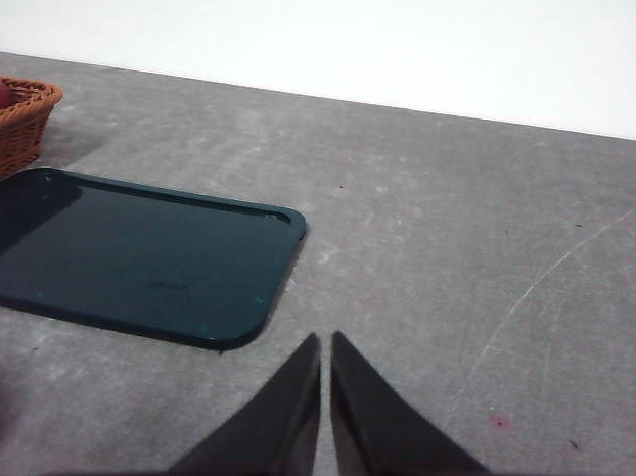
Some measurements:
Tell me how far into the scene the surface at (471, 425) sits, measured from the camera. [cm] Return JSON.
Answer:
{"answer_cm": 24.1}
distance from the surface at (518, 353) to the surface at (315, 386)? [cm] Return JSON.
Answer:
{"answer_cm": 22.7}
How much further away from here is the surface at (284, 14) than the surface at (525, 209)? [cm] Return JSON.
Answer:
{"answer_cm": 21.6}
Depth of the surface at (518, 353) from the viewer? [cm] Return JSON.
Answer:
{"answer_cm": 28.5}
